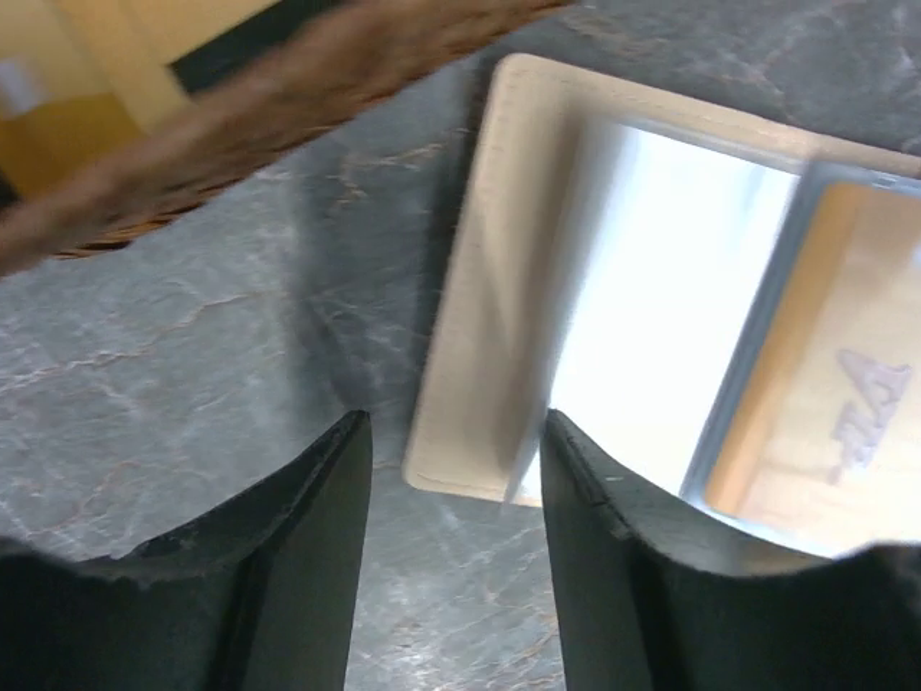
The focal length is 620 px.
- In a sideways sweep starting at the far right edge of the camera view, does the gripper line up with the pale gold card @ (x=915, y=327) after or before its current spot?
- before
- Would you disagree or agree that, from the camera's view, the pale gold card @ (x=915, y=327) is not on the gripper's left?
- agree
